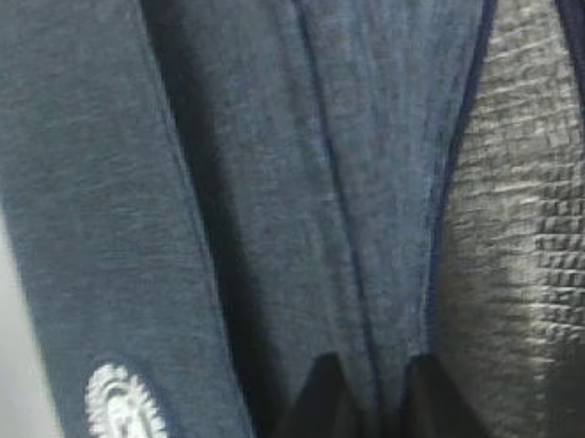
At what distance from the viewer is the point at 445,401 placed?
0.335 ft

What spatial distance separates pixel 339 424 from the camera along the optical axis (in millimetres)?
97

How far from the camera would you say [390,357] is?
112 millimetres

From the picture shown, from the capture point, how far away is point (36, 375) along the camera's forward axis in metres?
0.299

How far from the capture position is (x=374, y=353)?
11.3cm

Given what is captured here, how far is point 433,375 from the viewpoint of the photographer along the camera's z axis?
109mm

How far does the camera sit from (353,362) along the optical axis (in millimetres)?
112

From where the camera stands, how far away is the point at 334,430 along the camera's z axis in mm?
95

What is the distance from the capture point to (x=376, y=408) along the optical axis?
4.06 inches
